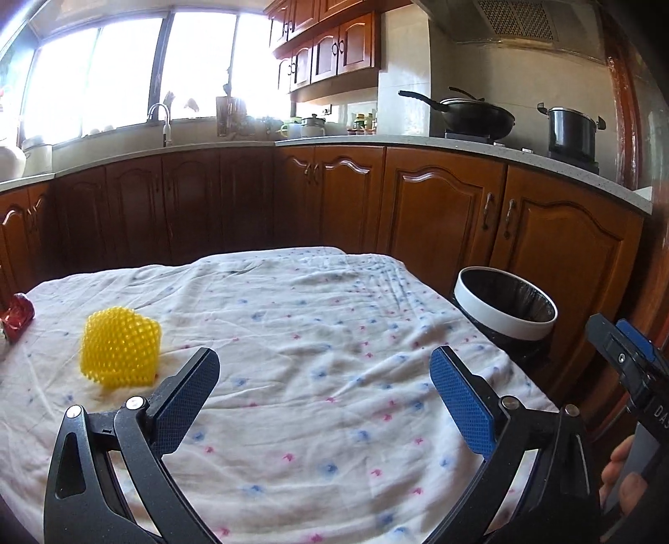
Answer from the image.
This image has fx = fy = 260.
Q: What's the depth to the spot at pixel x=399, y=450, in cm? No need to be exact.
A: 16
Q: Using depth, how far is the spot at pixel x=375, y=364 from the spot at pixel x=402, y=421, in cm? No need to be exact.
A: 7
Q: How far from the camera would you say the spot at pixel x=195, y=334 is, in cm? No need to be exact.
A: 27
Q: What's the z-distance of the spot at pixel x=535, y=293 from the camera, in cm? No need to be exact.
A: 36
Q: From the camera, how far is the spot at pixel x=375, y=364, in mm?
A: 246
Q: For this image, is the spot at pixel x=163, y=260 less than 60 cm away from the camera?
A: no
